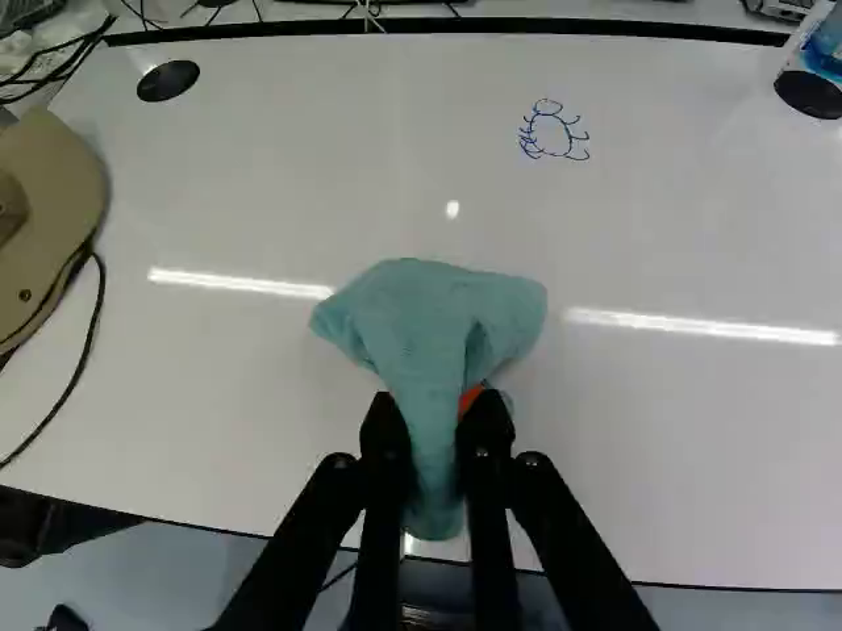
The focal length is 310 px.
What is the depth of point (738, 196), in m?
0.306
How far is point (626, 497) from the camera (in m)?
0.217
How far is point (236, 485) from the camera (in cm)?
22.9
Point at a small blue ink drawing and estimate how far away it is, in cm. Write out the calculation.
Position in the image: (553, 134)
Edges: (519, 126), (583, 130)
Size in the image = sqrt((583 - 519)**2 + (130 - 126)**2) = 64 px
True size ~ 7.1 cm
Distance from the camera = focal length * true size / size in the image = 310 * 7.1 / 64 = 34.4 cm
